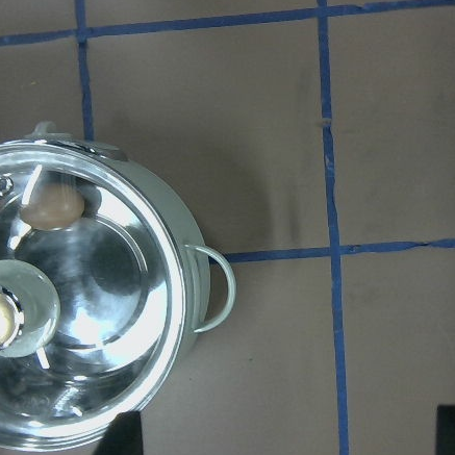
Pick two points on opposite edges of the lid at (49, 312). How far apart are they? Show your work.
Real size ≈ 24.3 cm
Endpoints: (49, 140), (49, 449)
Size in pixels = 449 - 140 = 309 px
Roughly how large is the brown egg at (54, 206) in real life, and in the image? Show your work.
Real size ≈ 5.2 cm
Endpoints: (23, 206), (83, 206)
Size in pixels = 83 - 23 = 60 px
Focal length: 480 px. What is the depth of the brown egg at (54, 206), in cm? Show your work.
Depth = focal length * real size / size in pixels = 480 * 5.2 / 60 = 41.6 cm
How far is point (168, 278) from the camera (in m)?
0.368
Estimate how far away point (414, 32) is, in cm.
47.4
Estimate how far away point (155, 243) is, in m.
0.366
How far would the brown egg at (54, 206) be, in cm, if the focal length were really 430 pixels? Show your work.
Depth = focal length * real size / size in pixels = 430 * 5.2 / 60 = 37.3 cm
